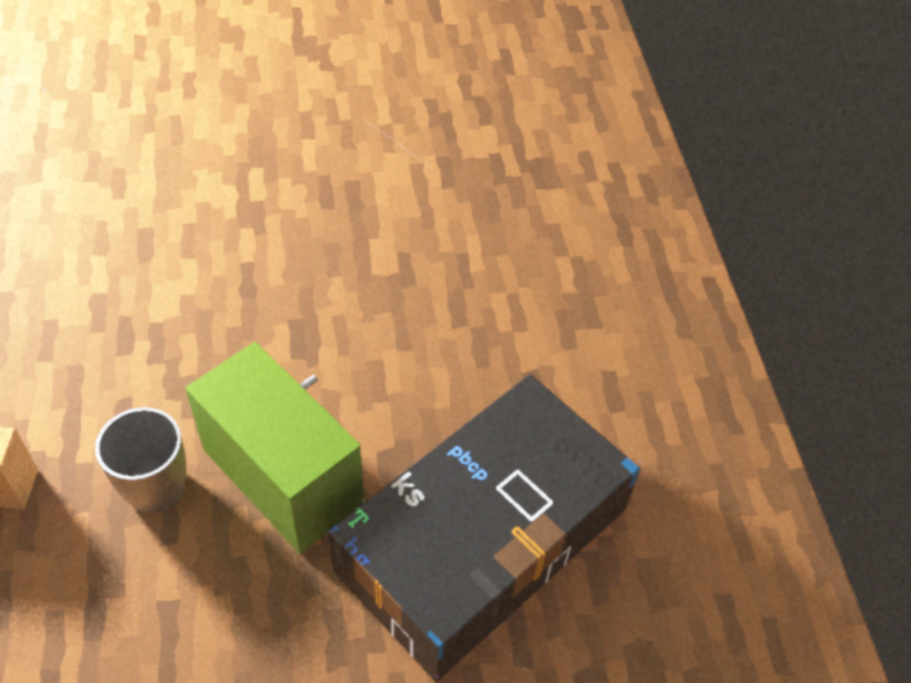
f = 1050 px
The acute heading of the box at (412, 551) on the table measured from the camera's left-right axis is 43°.
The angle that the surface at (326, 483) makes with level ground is 90°.
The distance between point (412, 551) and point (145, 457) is 0.189 metres.
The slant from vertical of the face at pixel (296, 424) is 90°.
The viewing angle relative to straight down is 37°.
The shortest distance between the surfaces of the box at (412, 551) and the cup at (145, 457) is 0.100 metres.
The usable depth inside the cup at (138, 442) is 0.049 metres.
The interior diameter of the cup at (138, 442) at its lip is 0.044 metres.
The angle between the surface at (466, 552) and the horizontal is 0°.
